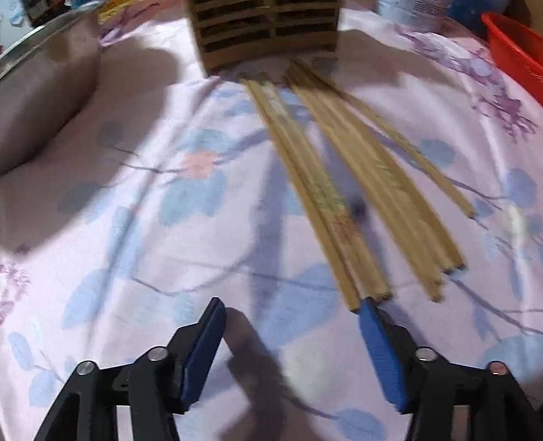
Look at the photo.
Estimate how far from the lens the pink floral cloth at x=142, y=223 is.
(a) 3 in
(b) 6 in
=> b
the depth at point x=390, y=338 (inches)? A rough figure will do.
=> 3 in
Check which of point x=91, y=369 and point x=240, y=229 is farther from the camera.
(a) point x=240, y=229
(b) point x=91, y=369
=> a
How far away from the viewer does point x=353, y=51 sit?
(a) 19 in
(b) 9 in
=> b
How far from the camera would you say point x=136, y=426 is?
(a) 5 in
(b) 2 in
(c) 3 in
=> b
